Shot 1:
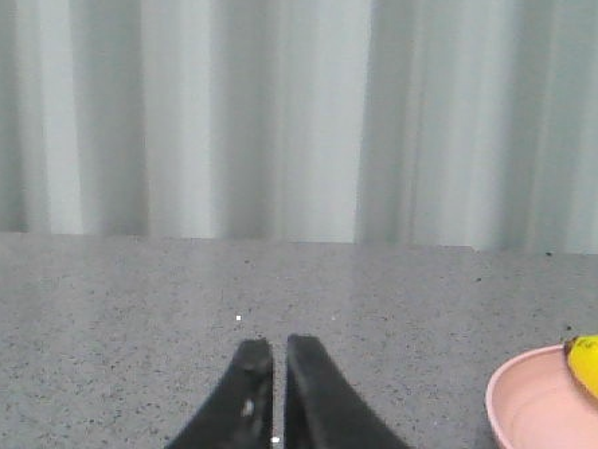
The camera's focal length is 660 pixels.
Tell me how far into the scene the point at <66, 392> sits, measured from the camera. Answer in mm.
397
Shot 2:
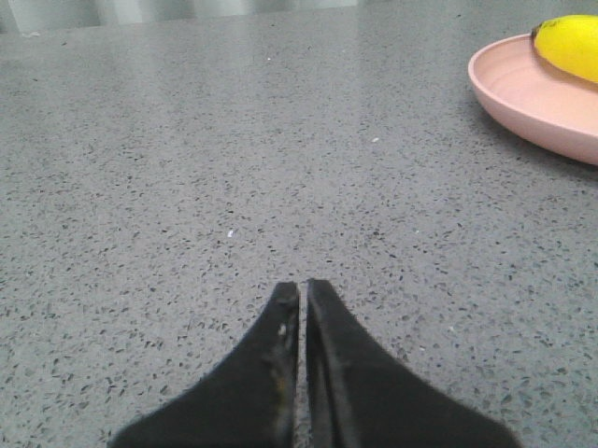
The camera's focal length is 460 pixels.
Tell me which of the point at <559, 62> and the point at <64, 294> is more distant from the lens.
point at <559, 62>
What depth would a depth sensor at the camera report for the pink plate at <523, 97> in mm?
317
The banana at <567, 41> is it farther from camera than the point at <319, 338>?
Yes.
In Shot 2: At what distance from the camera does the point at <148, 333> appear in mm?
179
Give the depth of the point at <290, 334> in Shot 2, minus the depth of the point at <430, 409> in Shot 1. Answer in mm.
-312
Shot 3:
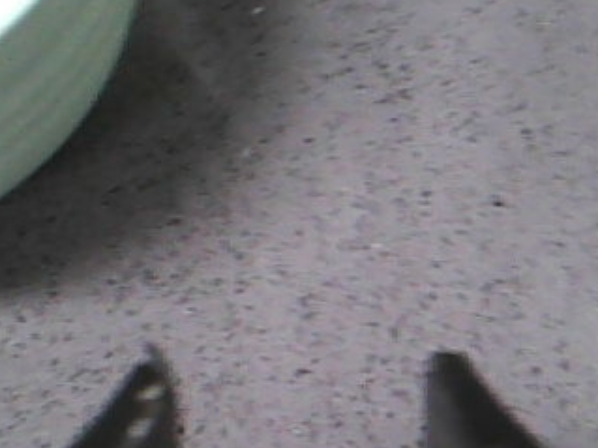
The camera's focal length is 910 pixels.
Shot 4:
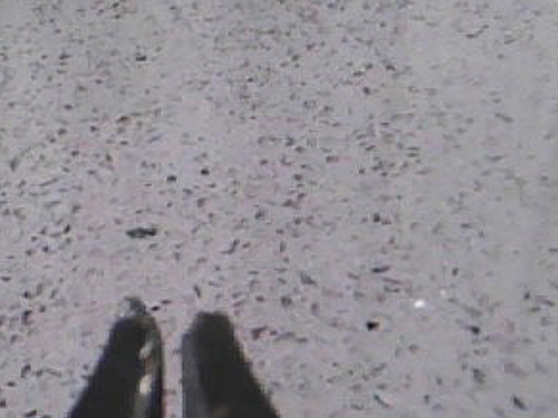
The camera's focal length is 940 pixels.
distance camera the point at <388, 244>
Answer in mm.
194
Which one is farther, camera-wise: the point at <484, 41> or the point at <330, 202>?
point at <484, 41>
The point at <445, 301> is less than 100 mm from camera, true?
No.
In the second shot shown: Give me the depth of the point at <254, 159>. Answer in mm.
286
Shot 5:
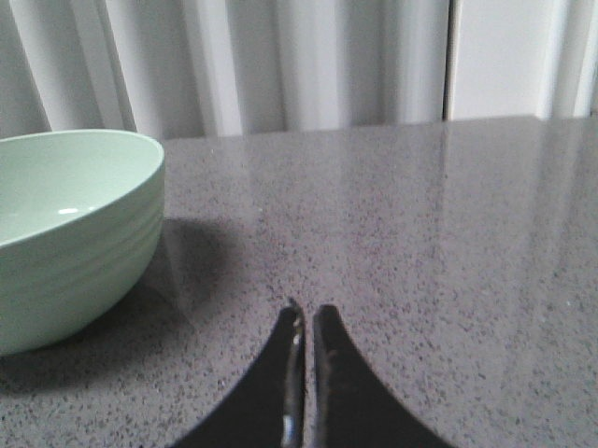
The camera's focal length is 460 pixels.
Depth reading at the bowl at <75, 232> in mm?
220
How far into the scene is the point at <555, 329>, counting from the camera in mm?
266
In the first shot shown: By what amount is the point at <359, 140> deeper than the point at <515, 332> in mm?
205
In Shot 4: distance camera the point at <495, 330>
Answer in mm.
178
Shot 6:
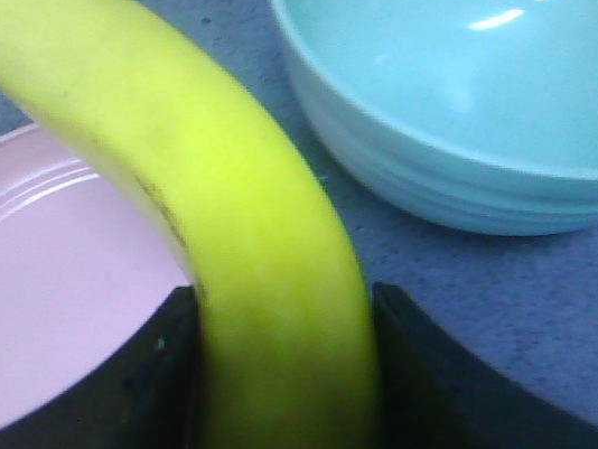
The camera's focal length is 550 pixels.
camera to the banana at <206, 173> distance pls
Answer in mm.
97
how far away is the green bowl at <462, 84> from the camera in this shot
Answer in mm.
285
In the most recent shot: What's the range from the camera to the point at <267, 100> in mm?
288
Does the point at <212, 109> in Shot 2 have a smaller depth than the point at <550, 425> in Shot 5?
No.
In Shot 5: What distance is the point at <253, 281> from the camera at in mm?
331
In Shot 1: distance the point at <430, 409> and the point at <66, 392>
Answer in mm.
219
